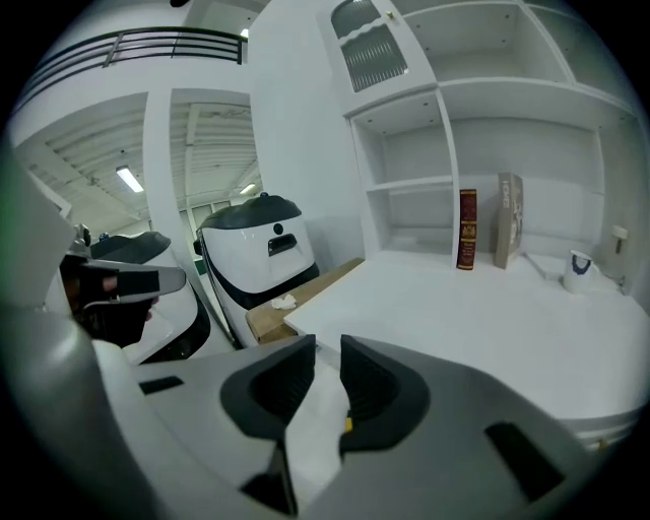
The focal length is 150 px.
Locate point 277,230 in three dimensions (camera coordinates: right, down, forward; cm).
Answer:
(-23.9, -13.9, 70.4)

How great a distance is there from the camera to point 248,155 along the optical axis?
309.1 cm

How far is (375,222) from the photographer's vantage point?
0.542 meters

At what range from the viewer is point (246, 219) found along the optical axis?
594 mm

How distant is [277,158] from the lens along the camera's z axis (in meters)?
1.106

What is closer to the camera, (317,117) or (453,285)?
(453,285)

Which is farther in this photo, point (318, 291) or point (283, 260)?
point (283, 260)

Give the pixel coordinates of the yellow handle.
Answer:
(349,419)

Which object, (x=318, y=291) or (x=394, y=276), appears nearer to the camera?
(x=394, y=276)

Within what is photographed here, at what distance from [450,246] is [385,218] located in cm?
28.2

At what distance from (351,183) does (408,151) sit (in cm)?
32.8

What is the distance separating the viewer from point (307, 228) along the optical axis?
3.773 feet

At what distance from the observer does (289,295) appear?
55.0cm

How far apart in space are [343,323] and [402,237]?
54.1 cm

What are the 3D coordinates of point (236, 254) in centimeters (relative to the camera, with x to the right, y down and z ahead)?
(-38.9, -2.0, 59.3)

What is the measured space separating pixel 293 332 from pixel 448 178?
63.1cm

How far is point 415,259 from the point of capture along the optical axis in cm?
48.3

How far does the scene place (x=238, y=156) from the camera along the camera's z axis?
296.1 cm
